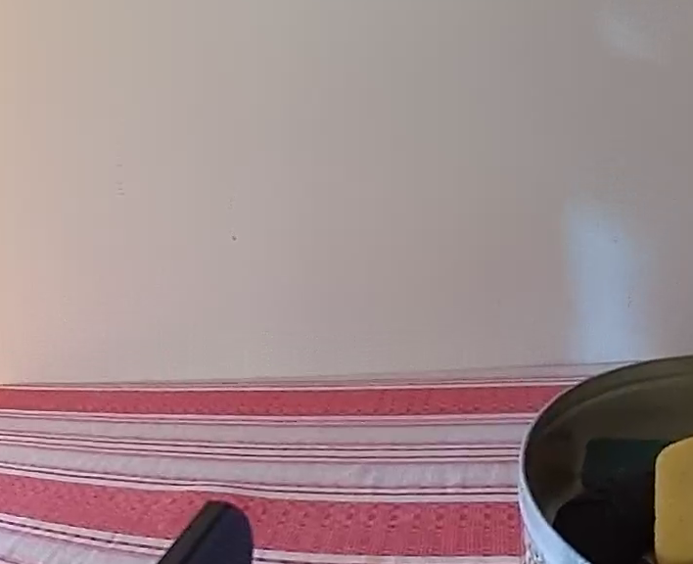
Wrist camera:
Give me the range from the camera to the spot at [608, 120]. 447 millimetres
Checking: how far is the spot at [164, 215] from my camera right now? 538 millimetres
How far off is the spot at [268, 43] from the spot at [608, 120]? 292 millimetres
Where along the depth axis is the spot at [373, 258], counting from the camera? 512 millimetres
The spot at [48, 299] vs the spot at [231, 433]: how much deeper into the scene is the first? 135 millimetres
